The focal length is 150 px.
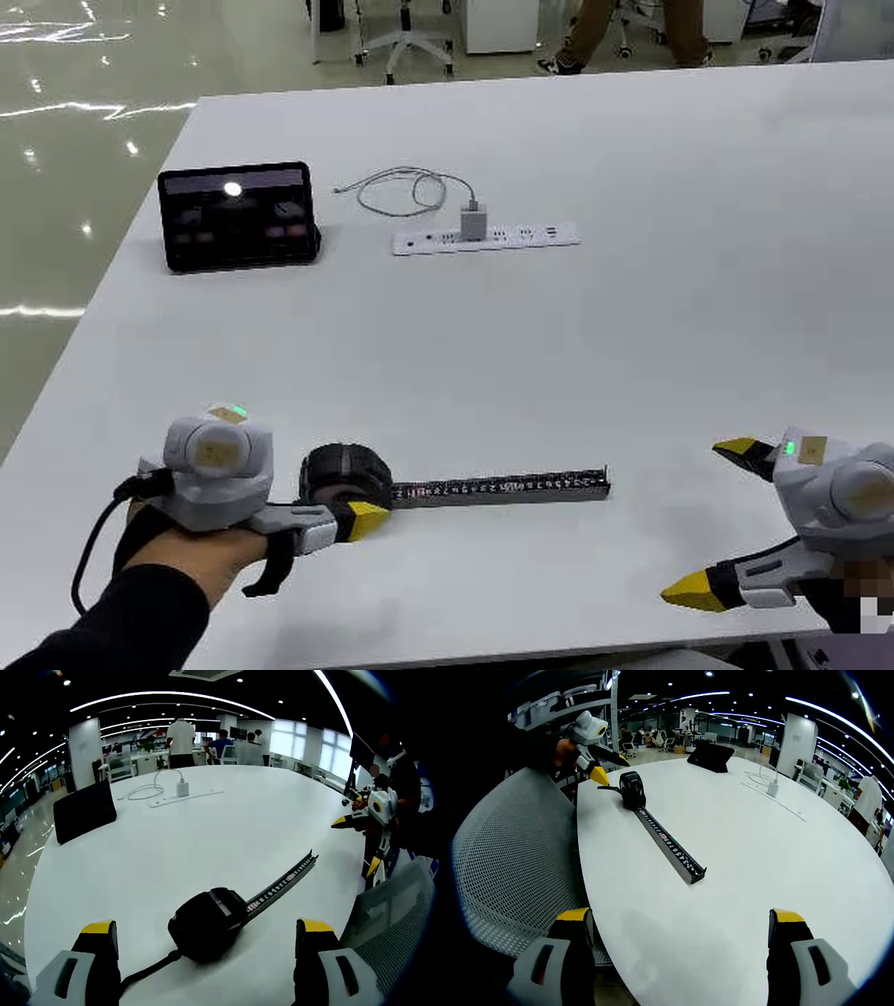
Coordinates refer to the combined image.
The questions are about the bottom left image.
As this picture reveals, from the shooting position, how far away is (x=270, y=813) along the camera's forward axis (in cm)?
48.2

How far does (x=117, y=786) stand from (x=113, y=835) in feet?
1.766

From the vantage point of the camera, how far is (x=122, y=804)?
0.460 m

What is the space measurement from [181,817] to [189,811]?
0.041 meters

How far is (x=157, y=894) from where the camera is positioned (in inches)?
8.28

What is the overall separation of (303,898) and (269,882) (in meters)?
0.071

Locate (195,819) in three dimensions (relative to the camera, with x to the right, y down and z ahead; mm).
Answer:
(-75, -50, 402)

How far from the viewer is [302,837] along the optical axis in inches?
15.20

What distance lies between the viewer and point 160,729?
4531mm

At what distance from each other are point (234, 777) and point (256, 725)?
20.204 feet

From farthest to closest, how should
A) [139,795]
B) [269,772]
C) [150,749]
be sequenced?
[150,749]
[269,772]
[139,795]

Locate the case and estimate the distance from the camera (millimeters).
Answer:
(209, 923), 112 millimeters

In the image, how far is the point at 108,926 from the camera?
0.208 feet

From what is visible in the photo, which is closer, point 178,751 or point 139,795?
point 139,795

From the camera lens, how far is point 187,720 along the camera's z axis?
4.592m

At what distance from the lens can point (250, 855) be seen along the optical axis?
11.96 inches

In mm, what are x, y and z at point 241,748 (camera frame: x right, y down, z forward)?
(214, -1043, 1532)

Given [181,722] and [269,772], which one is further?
[181,722]
